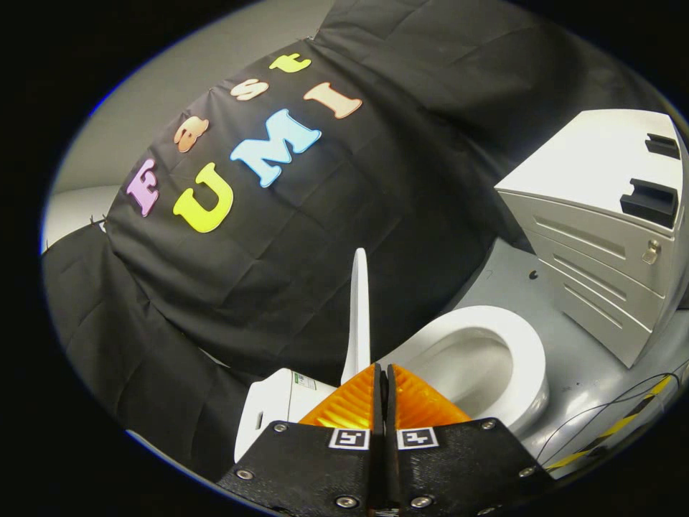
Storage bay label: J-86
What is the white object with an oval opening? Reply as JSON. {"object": "toilet"}
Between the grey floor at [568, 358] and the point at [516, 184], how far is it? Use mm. 603
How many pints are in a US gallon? 8 pints
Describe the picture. A fisheye view shows a gripper with orange fingers near a white toilet, with a white drawer cabinet to the right and colorful letters spelling "Fast UMI" on a black cloth behind.
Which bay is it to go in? It should go in bay J-86.
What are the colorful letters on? The black cloth backdrop
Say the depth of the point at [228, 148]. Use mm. 897
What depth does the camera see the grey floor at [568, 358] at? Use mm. 384
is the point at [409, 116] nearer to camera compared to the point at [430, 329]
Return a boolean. False
